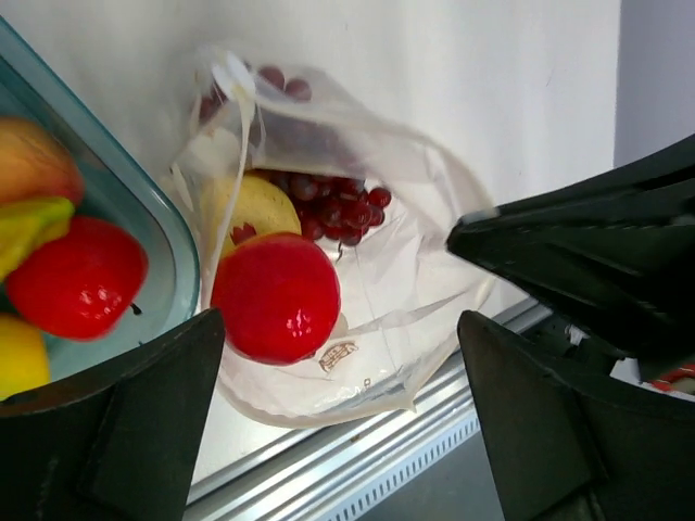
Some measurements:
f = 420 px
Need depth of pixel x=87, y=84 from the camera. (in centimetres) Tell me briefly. Its depth is about 29.1 cm.
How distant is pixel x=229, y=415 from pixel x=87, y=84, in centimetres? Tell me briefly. It comes to 30.1 cm.
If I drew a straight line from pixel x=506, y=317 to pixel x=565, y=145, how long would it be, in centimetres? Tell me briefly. Somewhere around 26.3 cm.
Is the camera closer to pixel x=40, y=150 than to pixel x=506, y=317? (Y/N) Y
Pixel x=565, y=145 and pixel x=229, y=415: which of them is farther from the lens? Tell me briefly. I'd go with pixel x=565, y=145.
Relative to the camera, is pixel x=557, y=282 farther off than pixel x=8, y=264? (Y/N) N
